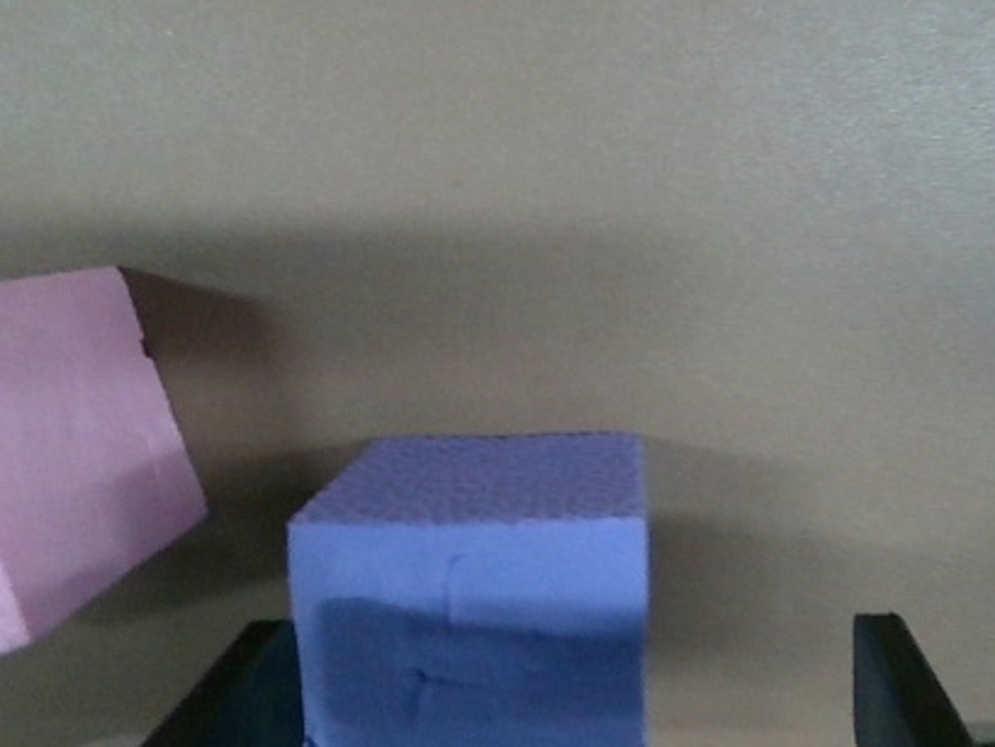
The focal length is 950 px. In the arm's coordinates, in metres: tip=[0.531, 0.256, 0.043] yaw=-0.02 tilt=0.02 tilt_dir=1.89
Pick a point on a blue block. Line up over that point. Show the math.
Blue block: pixel (465, 570)
Where the gripper would land: (577, 631)
Offset right in the picture ≈ -0.018 m
Offset up in the picture ≈ 0.015 m
Picture right, in the arm's axes = (cos(yaw), sin(yaw)) = (cos(-0.02), sin(-0.02)) = (1.000, -0.020)
Picture up, in the arm's axes = (-sin(yaw), cos(yaw)) = (0.020, 1.000)
Move = offset right · picture right + offset up · picture up = -0.018 · (1.000, -0.020) + 0.015 · (0.020, 1.000) = (-0.018, 0.015) m
Target = tip + move = (0.531, 0.256) + (-0.018, 0.015) = (0.513, 0.271) m
Length of the move = √((-0.018)² + 0.015²) = 0.023 m
Already lined up (within 0.02 m)? 0.023 ≥ 0.02, so no
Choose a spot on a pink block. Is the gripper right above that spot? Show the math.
Pink block: pixel (27, 473)
Where the gripper would land: (577, 631)
Offset right in the picture ≈ -0.096 m
Offset up in the picture ≈ 0.029 m
Picture right, in the arm's axes = (cos(yaw), sin(yaw)) = (cos(-0.02), sin(-0.02)) = (1.000, -0.020)
Picture up, in the arm's axes = (-sin(yaw), cos(yaw)) = (0.020, 1.000)
Move = offset right · picture right + offset up · picture up = -0.096 · (1.000, -0.020) + 0.029 · (0.020, 1.000) = (-0.095, 0.031) m
Target = tip + move = (0.531, 0.256) + (-0.095, 0.031) = (0.436, 0.287) m
Length of the move = √((-0.095)² + 0.031²) = 0.100 m
Lined up (within 0.02 m)? 0.100 ≥ 0.02, so no
